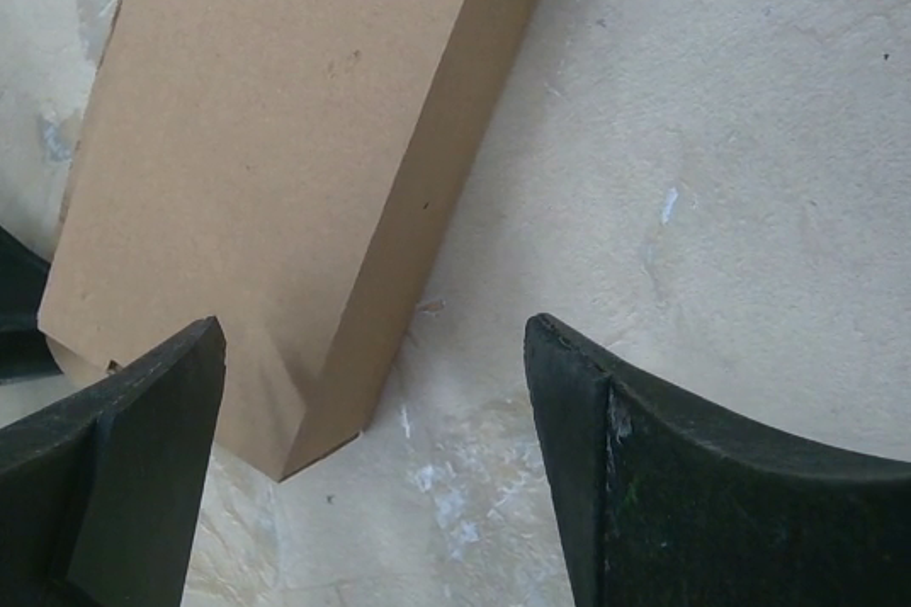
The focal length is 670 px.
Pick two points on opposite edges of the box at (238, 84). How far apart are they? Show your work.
Physical size ≈ 10.5 cm
Opposite edges: (113, 34), (465, 175)
Size in pixels = sqrt((465 - 113)^2 + (175 - 34)^2) = 379 px
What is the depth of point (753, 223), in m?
0.170
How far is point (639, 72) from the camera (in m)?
0.180
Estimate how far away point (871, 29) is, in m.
0.160
